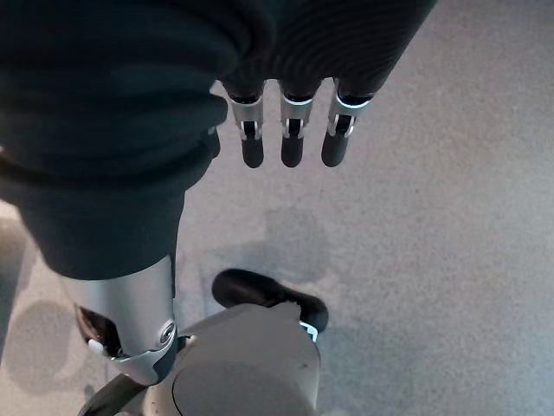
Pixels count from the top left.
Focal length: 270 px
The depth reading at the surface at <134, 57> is 0.047 m.
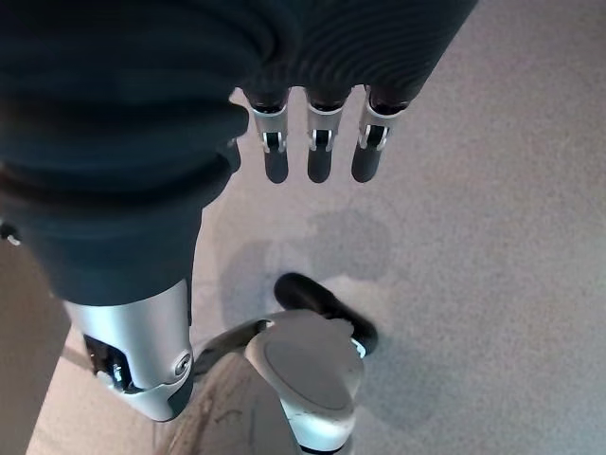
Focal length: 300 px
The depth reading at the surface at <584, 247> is 0.467 m.
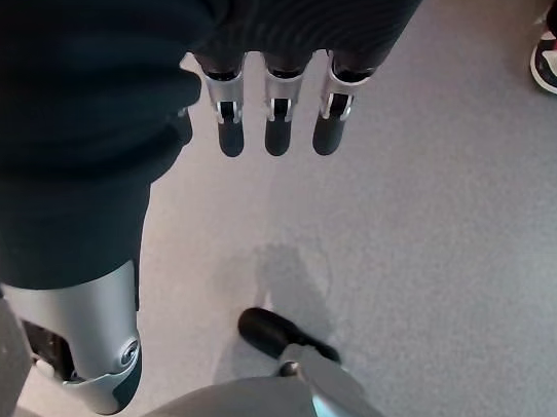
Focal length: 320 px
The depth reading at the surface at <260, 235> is 0.665 m.
